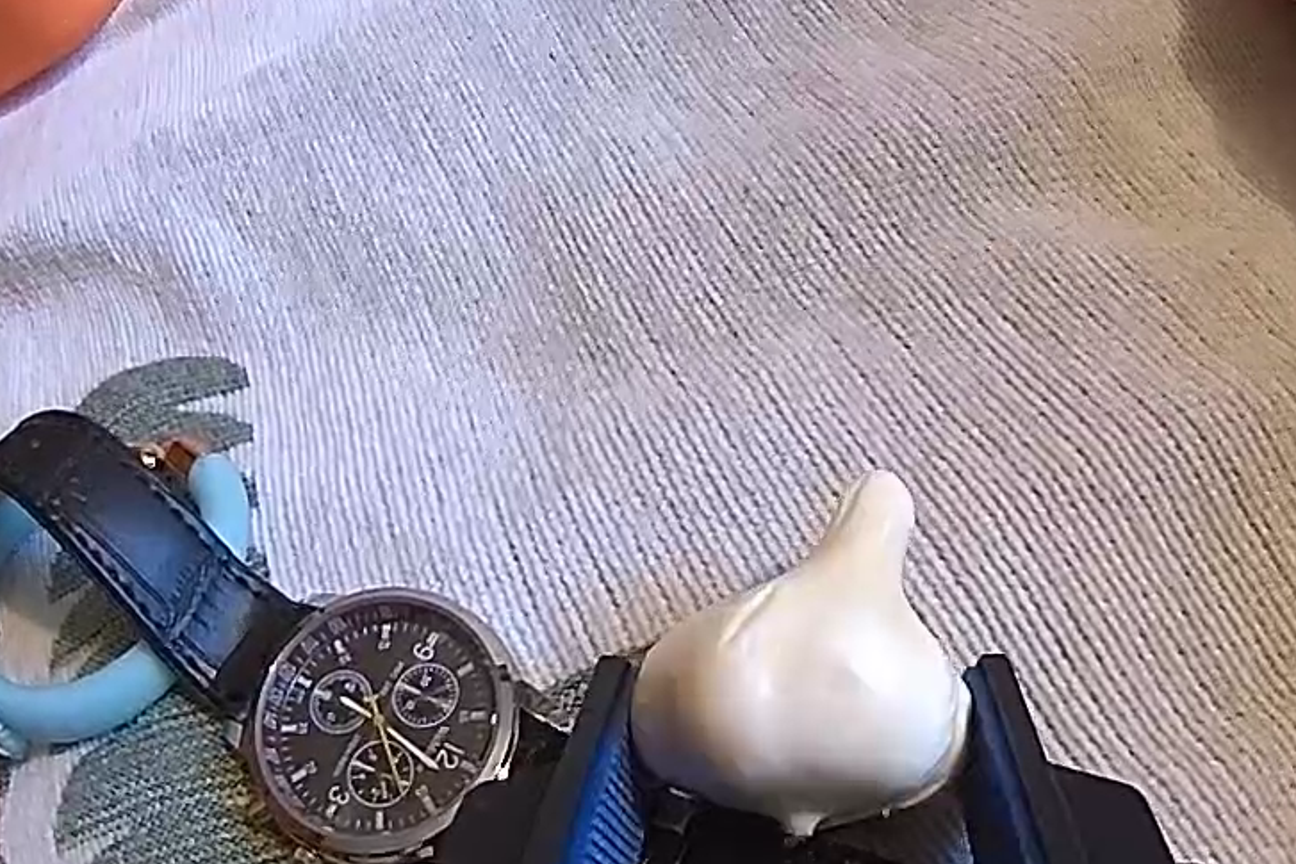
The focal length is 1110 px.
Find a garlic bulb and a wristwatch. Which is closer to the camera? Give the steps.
Garlic bulb: at (815, 704), depth ≈ 10.4 cm
Wristwatch: at (369, 704), depth ≈ 13.1 cm
Depths: 10.4 < 13.1
Closer: garlic bulb
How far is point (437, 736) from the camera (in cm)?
12.9
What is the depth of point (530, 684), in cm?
13.6
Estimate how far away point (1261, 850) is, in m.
0.12
